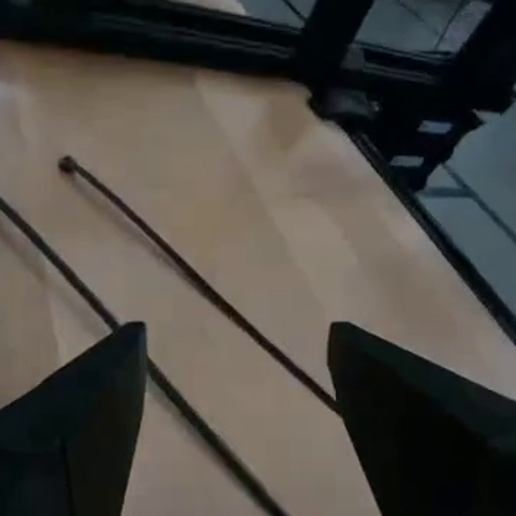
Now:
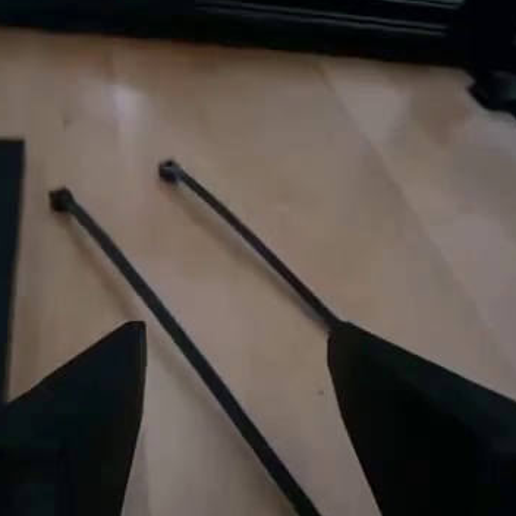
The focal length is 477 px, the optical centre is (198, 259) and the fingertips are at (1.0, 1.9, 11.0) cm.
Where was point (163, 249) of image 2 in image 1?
[70, 229]
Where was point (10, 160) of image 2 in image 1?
out of view
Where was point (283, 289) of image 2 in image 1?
[166, 261]
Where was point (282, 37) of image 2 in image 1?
[158, 49]
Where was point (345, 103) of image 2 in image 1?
[211, 110]
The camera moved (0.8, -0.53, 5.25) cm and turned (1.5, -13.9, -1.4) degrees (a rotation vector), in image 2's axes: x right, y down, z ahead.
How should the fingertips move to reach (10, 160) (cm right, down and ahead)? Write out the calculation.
In image 1: out of view, so can't triangulate
Depth ≈ 18.8 cm
Right of the camera = (x − centre x) × depth / focal length = (10 − 198) × 18.8 / 477 = -7.4 cm
Down from the camera = (y − centre y) × depth / focal length = (160 − 259) × 18.8 / 477 = -3.9 cm
Offset = (right, down, depth) − fingertips = (-7.4, -3.9, 18.8) − (1.0, 1.9, 11.0) = (-8.4, -5.8, 7.8) cm
Would closing now pinch that exact spot? no
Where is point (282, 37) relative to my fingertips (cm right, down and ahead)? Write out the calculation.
In image 1: (158, 49)
Lens distortion: small
Without the rotation = (158, 49) rotated by (-1.5, 13.9, 1.4) degrees = (279, 62)
Shift in y = 62 − 37 = 25 px
Pixels from centre = 62 − 259 = -197 px
Depth = (focal length × move down − pixels from centre × move ahead) / shift = (477 × (-0.53) − (-197) × 5.25) / 25 = (-252.81 − (-1034.25)) / 25 = 781.44 / 25 = 31.3 cm
Right of the camera = (x − centre x) × depth / focal length = (282 − 198) × 31.3 / 477 = 5.5 cm
Down from the camera = (y − centre y) × depth / focal length = (37 − 259) × 31.3 / 477 = -14.6 cm
Offset = (right, down, depth) − fingertips = (5.5, -14.6, 31.3) − (1.0, 1.9, 11.0) = (4.5, -16.5, 20.3) cm
Would closing now pinch that exact spot? no
